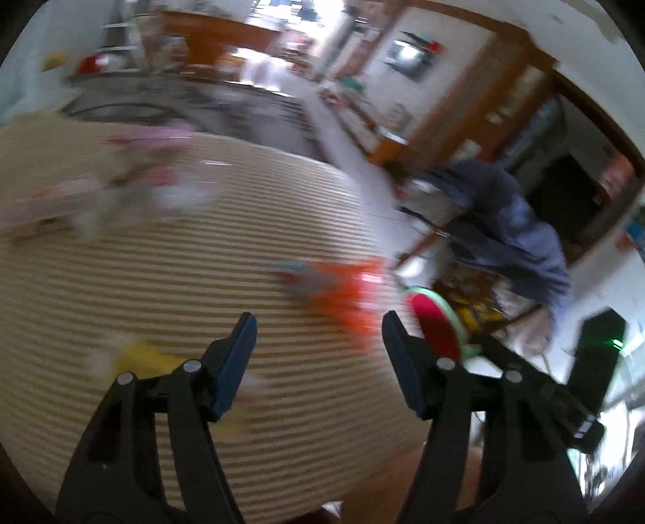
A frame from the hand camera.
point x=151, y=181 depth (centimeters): 19.2
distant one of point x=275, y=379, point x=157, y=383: point x=275, y=379
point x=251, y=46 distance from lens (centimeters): 53.4
